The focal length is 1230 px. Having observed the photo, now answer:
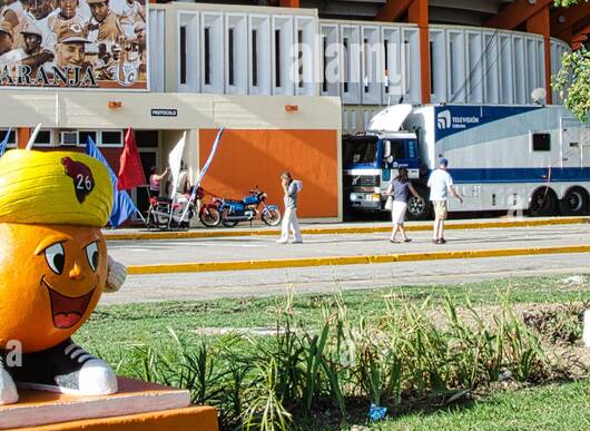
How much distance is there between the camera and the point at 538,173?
3909cm

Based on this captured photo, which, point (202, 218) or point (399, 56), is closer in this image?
point (202, 218)

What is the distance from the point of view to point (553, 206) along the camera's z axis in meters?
39.7

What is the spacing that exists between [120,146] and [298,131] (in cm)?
530

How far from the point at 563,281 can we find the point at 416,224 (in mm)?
17936

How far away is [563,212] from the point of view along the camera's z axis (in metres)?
40.0

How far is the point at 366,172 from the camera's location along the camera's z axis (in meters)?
37.5

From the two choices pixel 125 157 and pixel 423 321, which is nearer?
pixel 423 321

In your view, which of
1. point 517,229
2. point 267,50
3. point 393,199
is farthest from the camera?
point 267,50

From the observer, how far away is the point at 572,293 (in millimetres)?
14825

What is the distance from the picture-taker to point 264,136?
118 ft

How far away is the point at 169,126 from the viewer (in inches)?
1370

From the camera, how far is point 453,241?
26488 millimetres

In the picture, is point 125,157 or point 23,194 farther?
point 125,157

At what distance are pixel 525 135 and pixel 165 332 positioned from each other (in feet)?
94.0

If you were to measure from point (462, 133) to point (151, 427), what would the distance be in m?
31.3

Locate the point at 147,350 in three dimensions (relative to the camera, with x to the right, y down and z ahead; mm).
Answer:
(-998, 908, 8512)

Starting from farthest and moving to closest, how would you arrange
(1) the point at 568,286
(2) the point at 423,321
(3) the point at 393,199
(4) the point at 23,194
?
(3) the point at 393,199, (1) the point at 568,286, (2) the point at 423,321, (4) the point at 23,194

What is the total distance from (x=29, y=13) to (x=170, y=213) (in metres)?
6.89

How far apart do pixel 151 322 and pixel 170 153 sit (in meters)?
23.1

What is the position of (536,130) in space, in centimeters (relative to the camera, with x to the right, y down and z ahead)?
(772, -270, 3907)

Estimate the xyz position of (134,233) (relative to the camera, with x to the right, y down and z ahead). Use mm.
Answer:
(-3821, 407, 29639)

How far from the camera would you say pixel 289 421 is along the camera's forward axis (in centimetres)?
754
